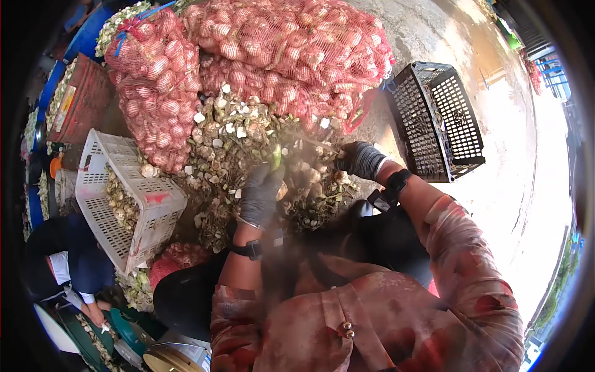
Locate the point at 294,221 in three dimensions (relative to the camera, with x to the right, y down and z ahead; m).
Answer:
(-0.016, 0.111, 0.651)

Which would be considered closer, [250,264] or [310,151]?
[250,264]

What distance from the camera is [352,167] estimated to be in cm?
38.7

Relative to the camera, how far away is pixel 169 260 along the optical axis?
1.916ft

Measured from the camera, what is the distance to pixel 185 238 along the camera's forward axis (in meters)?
0.682

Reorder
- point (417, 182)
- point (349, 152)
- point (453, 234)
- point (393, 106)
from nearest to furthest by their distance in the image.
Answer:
point (453, 234), point (417, 182), point (349, 152), point (393, 106)

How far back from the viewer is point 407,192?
1.009 ft

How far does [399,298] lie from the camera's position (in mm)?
190

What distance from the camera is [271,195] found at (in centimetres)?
35.2

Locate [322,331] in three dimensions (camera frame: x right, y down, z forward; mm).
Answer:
(27, 167, 178)

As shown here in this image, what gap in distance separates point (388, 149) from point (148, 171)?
0.911 m

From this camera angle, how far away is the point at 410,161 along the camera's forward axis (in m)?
0.679

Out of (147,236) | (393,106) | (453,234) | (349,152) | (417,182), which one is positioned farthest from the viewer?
(393,106)

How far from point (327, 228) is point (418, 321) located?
1.757 feet

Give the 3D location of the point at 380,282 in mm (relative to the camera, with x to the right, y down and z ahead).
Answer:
(115, 131, 228)

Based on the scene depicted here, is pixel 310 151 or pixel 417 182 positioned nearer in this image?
pixel 417 182

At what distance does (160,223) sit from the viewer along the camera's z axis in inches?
21.65

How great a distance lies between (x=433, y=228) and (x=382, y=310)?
0.567 feet

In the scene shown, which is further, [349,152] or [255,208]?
[349,152]

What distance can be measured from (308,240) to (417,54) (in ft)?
3.529

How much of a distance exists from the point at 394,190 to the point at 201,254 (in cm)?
70.5

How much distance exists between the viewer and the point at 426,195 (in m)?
0.286

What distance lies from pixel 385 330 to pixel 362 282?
0.097m
